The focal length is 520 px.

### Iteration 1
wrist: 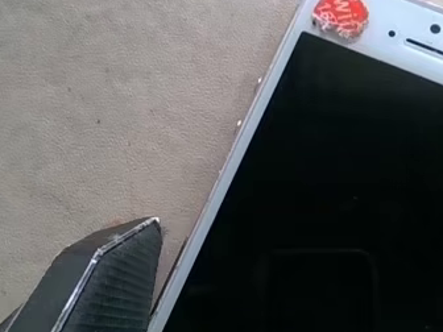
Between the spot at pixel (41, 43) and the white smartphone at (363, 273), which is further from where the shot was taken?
The spot at pixel (41, 43)
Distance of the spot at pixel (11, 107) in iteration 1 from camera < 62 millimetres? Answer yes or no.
No
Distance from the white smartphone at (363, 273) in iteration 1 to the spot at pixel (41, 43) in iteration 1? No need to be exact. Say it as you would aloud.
Eighty-six millimetres

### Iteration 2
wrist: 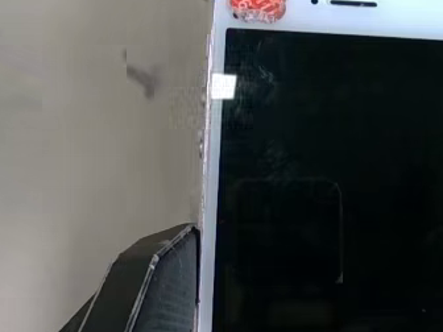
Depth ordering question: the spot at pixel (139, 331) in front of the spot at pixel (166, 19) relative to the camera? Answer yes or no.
Yes
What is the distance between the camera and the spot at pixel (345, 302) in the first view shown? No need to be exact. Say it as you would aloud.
Ninety-four millimetres
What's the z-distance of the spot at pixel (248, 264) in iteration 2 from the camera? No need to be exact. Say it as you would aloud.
Ninety-seven millimetres
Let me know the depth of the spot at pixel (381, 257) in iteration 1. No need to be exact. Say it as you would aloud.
Ninety-six millimetres
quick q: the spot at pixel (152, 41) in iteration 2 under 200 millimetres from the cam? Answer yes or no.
Yes
